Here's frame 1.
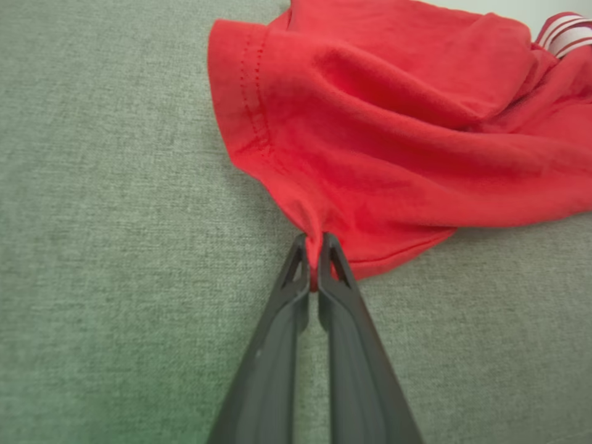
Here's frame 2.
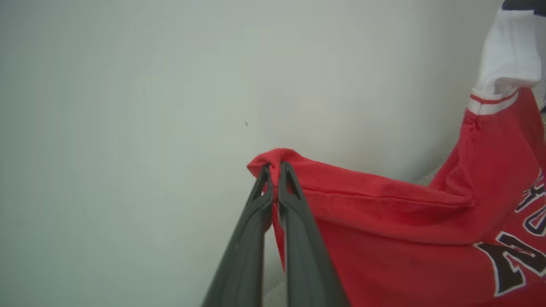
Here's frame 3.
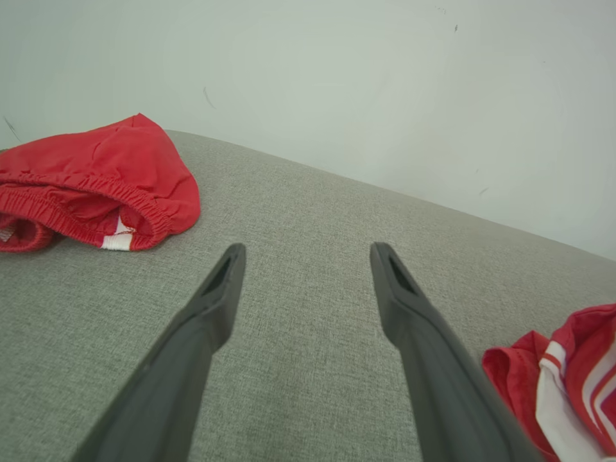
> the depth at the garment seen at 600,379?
0.172 m.
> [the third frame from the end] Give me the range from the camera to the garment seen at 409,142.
0.127 m.
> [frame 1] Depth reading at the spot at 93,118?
0.127 m.
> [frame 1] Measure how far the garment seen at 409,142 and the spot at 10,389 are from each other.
0.156 m.
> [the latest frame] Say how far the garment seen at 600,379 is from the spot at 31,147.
0.408 m.
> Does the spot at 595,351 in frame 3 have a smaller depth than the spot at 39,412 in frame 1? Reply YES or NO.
NO.
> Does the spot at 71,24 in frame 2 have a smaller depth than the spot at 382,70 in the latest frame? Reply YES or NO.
YES.
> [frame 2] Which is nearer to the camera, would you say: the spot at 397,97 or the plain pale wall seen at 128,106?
The plain pale wall seen at 128,106.
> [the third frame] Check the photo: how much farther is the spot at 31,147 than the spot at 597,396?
0.059 m.
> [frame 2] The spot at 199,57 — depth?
0.305 m.
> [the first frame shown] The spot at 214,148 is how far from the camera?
0.133 m.
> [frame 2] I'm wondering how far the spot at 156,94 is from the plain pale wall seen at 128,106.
0.041 m.
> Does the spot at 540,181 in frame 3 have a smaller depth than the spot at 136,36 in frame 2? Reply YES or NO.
NO.
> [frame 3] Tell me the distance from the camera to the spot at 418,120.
0.547 m.
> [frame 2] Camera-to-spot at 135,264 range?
0.330 m.
